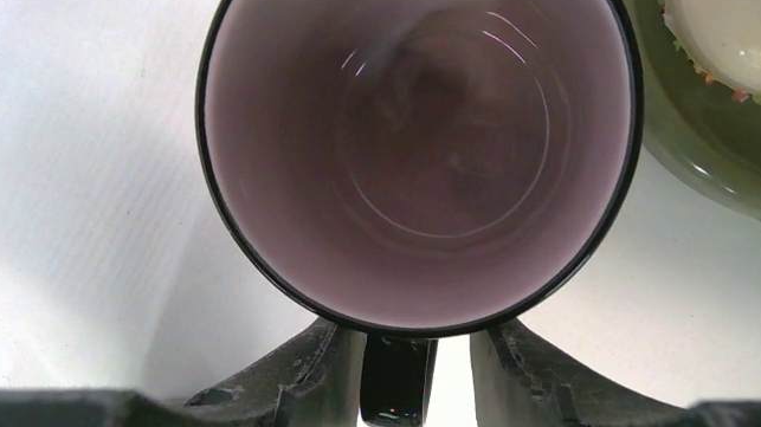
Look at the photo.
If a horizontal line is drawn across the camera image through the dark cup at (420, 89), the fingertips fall below it.
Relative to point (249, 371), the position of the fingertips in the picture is higher.
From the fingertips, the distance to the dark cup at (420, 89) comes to 58 mm.
